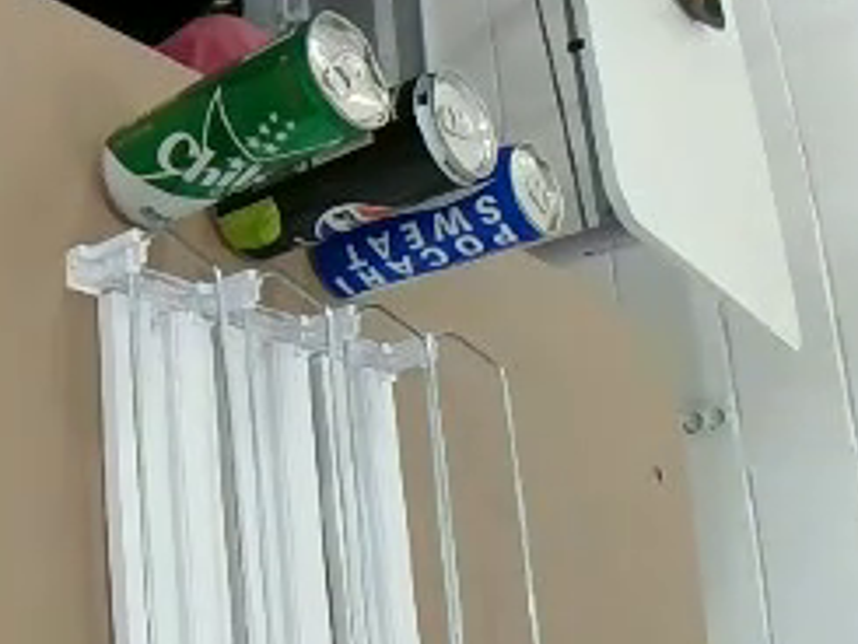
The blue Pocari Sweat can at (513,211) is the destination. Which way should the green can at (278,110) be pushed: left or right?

Right.

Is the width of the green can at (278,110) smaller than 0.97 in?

No.

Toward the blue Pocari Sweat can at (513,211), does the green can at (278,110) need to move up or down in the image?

Down.

